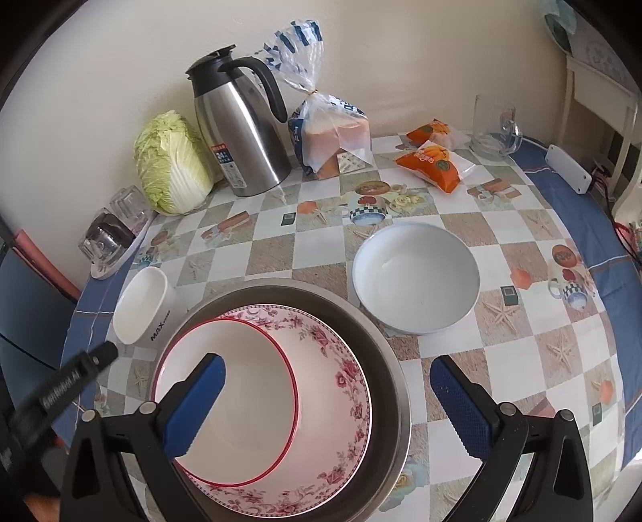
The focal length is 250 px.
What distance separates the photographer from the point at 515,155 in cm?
33.9

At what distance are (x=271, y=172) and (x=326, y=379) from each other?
0.361 m

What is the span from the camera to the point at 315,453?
157 mm

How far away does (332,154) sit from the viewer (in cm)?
34.1

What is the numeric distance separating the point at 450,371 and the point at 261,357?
0.404 ft

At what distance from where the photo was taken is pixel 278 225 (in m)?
0.355

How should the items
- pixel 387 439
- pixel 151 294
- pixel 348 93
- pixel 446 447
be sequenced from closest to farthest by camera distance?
pixel 387 439
pixel 446 447
pixel 151 294
pixel 348 93

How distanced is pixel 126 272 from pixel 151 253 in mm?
81

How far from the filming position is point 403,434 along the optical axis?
0.134 m

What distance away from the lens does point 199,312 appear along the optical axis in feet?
0.713

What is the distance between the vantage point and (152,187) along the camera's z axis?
0.349 m

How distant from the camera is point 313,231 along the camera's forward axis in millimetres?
332

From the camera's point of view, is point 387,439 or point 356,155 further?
point 356,155

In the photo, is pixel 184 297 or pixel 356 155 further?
pixel 356 155

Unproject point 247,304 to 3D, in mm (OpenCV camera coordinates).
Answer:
(-72, 19, 219)

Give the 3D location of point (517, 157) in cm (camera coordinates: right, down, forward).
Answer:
(38.7, -25.3, 33.4)

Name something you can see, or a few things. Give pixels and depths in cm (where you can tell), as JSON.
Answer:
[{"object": "pink floral plate", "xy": [345, 386], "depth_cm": 17.8}, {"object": "desk", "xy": [522, 361], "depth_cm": 18.0}, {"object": "round white bowl", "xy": [415, 277], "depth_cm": 23.2}, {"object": "red-rimmed bowl", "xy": [249, 386]}, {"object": "metal basin", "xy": [385, 361], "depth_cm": 16.3}]

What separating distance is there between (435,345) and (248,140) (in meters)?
0.394
